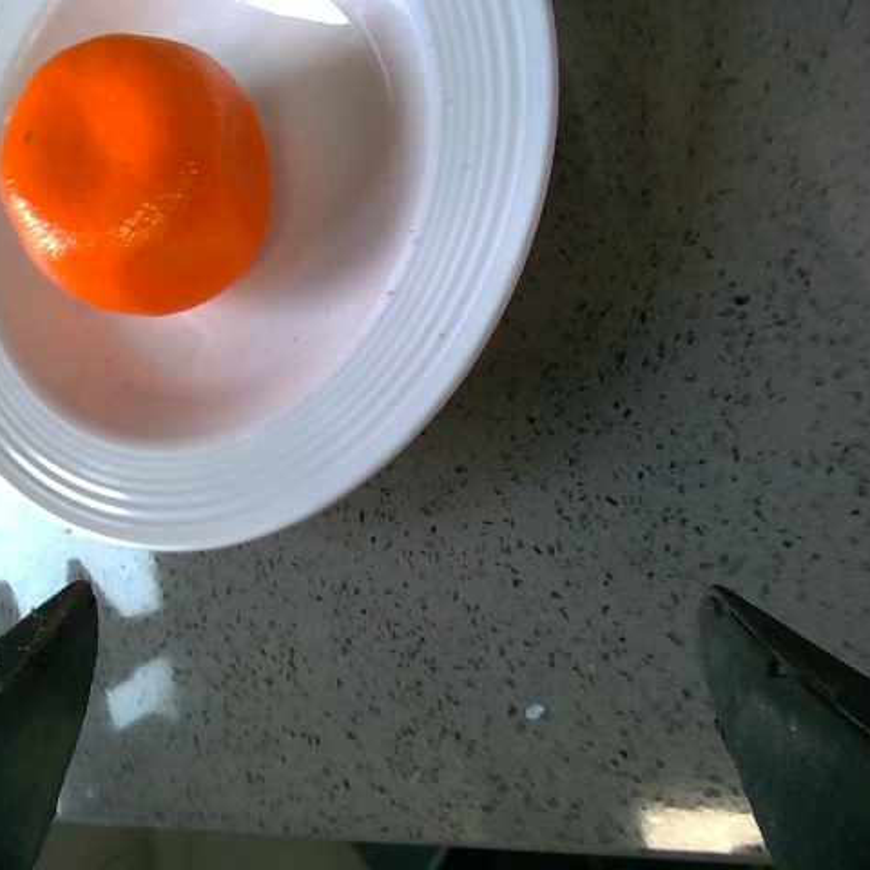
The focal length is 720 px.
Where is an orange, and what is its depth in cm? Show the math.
Position in the image: (133, 154)
Edge pixels: (117, 310), (151, 39)
Span in the image = sqrt((151 - 117)^2 + (310 - 39)^2) = 273 px
Real span: about 6.9 cm
Depth = focal length * real span / span in the image = 720 * 6.9 / 273 = 18.2 cm
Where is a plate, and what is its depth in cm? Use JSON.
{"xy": [205, 426], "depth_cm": 21.2}
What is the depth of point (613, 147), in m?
0.187
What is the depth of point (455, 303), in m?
0.170
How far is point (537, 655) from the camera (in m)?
0.195
